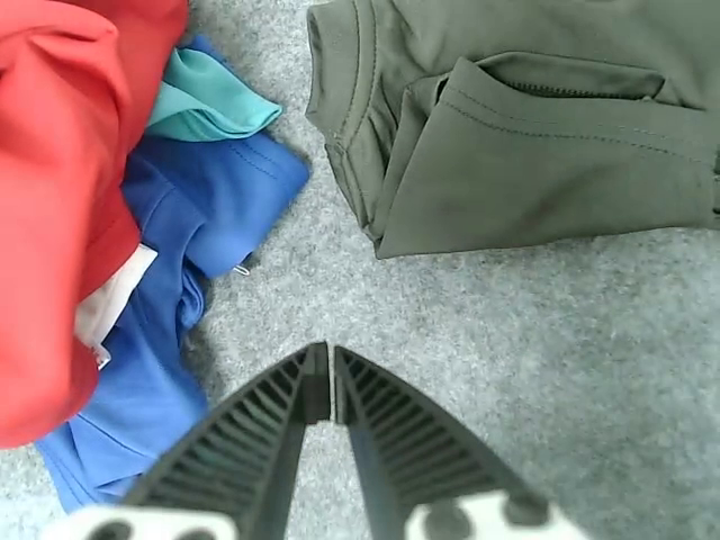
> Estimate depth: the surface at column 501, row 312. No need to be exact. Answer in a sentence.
From the viewpoint of this photo, the surface at column 501, row 312 is 0.23 meters away.
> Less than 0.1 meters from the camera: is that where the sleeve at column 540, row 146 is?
No.
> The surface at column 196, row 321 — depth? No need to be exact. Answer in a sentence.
From the lens, the surface at column 196, row 321 is about 0.25 meters away.
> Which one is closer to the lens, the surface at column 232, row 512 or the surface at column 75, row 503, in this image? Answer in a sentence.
Depth-wise, of the surface at column 232, row 512 and the surface at column 75, row 503, the nearer is the surface at column 232, row 512.
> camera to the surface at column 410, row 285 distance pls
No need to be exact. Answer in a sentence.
The surface at column 410, row 285 lies at roughly 0.24 meters from the camera.
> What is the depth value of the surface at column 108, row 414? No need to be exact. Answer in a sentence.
In this image, the depth of the surface at column 108, row 414 is roughly 0.24 meters.
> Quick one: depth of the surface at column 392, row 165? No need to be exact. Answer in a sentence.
In camera coordinates, the surface at column 392, row 165 has a depth of 0.23 meters.
